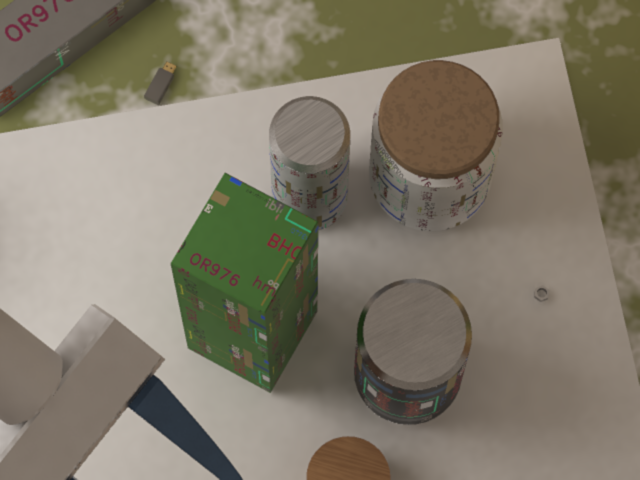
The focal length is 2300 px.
Q: How much distance lies between the jar located at column 434, row 145 and point column 159, row 403, point to point? Use m.
A: around 0.3 m
Q: Tell me the distance between the camera and the box located at column 247, row 281. Use m.
A: around 1.4 m
Q: What depth would a depth sensor at the camera report for the can located at column 411, row 351? Use m.
A: around 1.5 m
